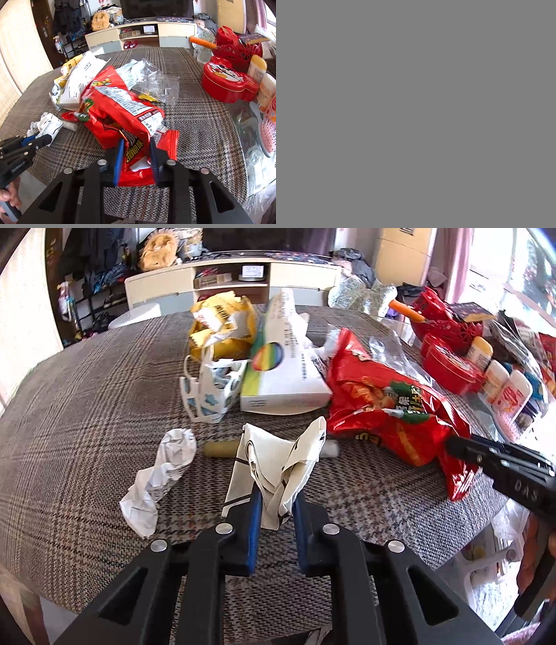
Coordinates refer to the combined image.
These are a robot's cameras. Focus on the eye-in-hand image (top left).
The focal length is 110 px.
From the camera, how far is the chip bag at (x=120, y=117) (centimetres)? 11.9 centimetres.
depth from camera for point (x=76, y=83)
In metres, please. 0.190 metres.
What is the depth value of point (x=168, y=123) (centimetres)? 16.6 centimetres.
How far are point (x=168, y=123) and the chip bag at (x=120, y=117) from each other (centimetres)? 8.1 centimetres.
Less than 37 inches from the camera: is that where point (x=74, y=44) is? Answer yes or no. No.
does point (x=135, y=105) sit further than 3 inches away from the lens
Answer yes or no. Yes.
